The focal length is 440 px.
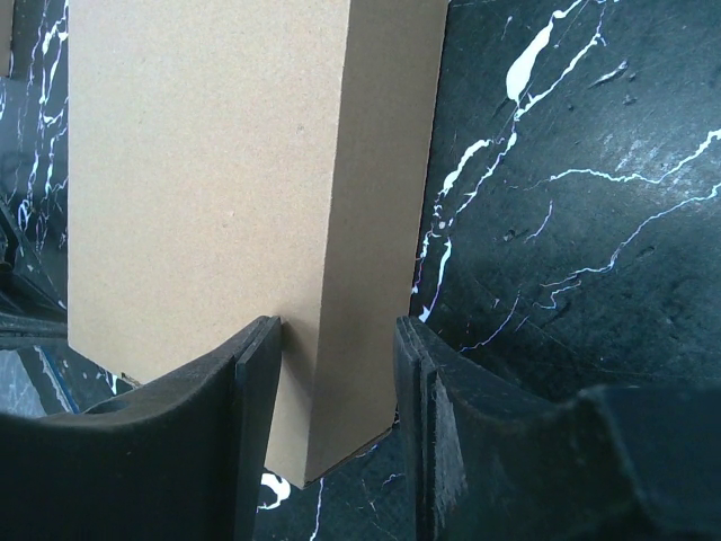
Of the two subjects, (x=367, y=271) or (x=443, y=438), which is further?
(x=367, y=271)

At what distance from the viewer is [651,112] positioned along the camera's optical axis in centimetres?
13.6

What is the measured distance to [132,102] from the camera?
0.630ft

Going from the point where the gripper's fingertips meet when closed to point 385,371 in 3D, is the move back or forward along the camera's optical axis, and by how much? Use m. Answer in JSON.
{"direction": "forward", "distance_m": 0.030}

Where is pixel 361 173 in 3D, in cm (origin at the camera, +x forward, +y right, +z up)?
(14.4, 0.0, 3.3)

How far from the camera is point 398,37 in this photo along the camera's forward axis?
5.80 inches

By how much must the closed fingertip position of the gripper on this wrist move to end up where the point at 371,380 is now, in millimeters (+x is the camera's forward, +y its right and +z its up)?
(22, 12, -24)

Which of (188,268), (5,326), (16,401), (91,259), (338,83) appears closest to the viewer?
(338,83)

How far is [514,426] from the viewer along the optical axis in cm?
5.0

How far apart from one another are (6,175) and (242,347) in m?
0.52

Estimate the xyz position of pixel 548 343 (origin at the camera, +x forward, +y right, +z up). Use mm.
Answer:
(159, 67, -25)

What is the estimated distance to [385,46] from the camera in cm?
14.2

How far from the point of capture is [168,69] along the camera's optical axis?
17.5 centimetres

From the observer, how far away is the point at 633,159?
5.51 inches

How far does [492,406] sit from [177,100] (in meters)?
0.17

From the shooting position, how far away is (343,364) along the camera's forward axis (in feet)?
0.51

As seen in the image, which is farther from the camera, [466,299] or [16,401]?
[16,401]

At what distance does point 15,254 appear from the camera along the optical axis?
0.47m

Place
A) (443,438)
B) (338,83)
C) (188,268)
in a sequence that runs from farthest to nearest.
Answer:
(188,268), (338,83), (443,438)

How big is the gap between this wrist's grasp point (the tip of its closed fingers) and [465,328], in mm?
57

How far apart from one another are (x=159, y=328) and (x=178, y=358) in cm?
1.8

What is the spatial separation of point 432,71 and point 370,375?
11.9 cm

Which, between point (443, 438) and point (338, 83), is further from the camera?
point (338, 83)

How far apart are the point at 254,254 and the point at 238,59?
68mm

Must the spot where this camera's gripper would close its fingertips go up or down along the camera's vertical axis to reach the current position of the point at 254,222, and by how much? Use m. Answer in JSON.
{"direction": "up", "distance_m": 0.035}

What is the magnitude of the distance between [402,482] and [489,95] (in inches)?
6.61

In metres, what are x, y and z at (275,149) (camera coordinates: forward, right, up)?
(0.145, -0.028, 0.041)
